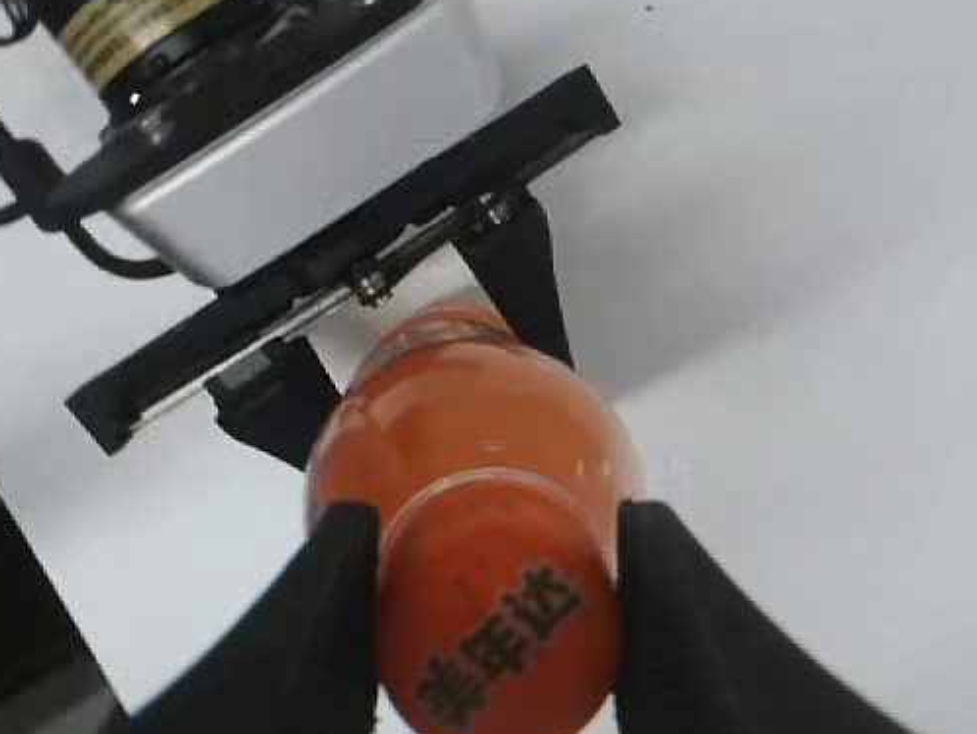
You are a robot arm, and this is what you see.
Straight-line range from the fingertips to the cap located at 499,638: 14 mm.
